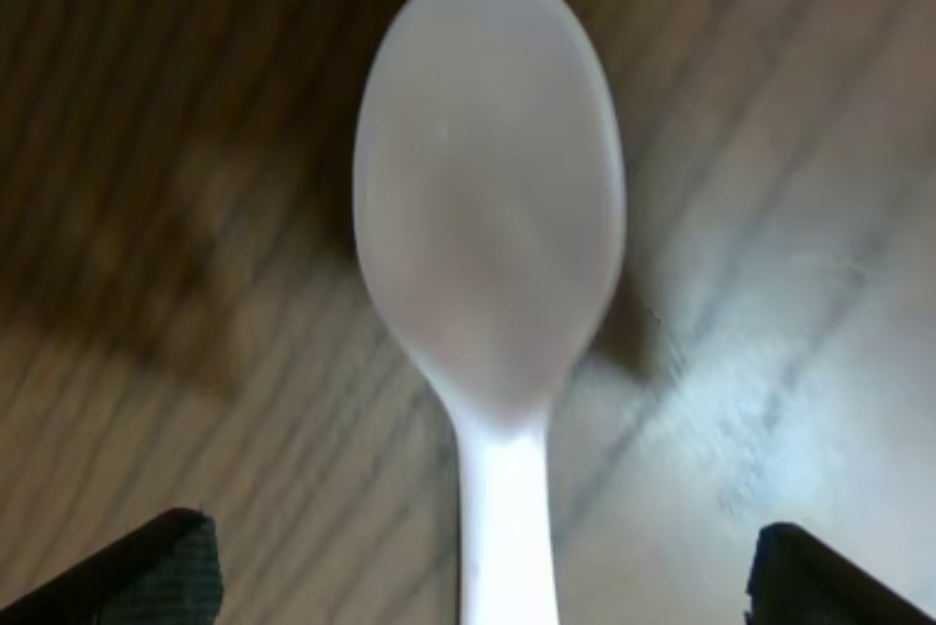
**Question:** what's the forward distance to the white utensil handle from the fingertips along the gripper's axis
**Answer:** ~1 inch

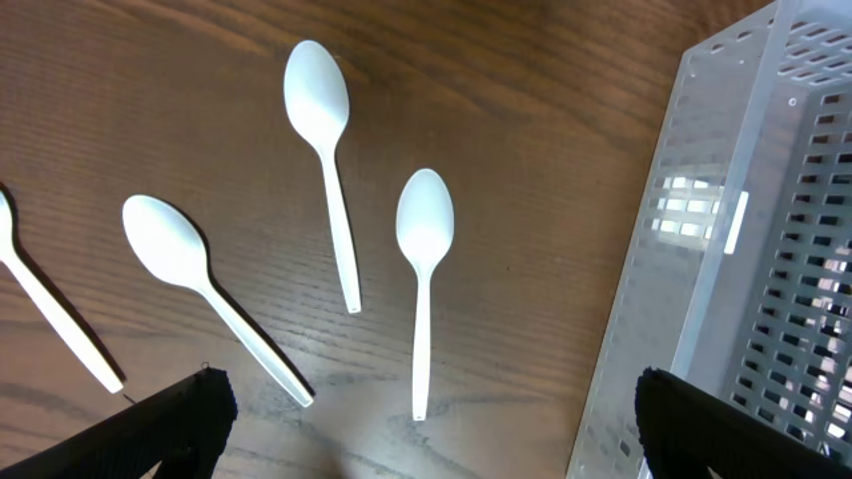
**Question:** what's the forward distance to the white basket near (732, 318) from the fingertips along the gripper's axis
**Answer:** ~7 inches

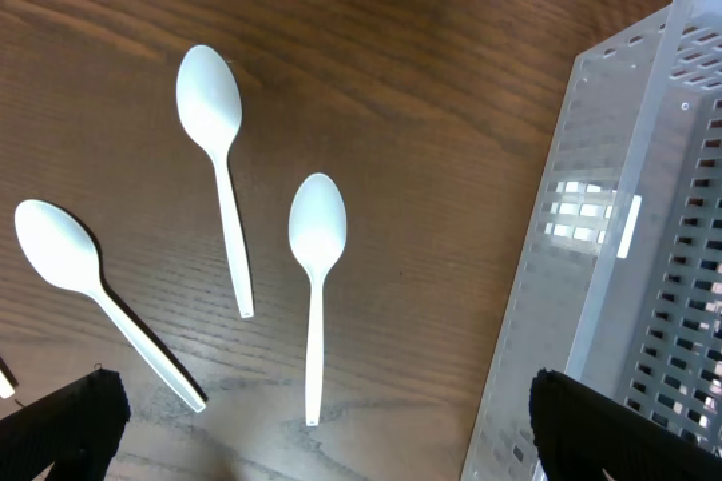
**Question:** what's the forward distance to the white basket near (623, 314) from the fingertips along the gripper's axis
**Answer:** ~7 inches

